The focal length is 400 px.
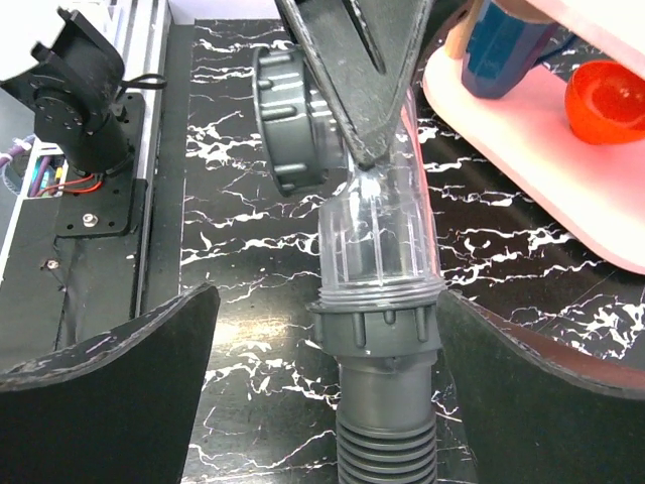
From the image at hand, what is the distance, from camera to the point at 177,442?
0.114m

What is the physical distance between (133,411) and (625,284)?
0.494m

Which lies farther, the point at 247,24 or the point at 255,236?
the point at 247,24

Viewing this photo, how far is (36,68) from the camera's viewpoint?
0.981ft

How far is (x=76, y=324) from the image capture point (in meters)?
0.358

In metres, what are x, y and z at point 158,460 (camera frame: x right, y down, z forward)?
(-0.044, 0.056, 0.102)

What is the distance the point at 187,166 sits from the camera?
0.450 metres

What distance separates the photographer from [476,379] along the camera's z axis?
11.0 cm

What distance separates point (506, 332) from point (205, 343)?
9.8cm

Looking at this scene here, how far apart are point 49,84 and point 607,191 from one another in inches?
22.00

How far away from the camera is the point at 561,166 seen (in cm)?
45.4

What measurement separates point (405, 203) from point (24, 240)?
405 mm

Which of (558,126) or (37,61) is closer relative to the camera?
(37,61)

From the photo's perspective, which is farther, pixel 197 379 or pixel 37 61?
pixel 37 61

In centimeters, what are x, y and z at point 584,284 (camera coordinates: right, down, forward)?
(27.5, 4.1, 41.8)

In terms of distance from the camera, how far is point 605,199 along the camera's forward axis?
43.7 cm

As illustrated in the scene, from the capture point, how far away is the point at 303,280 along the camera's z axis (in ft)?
1.299

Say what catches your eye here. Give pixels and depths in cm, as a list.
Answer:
- black ribbed hose (388,454): 15.7 cm
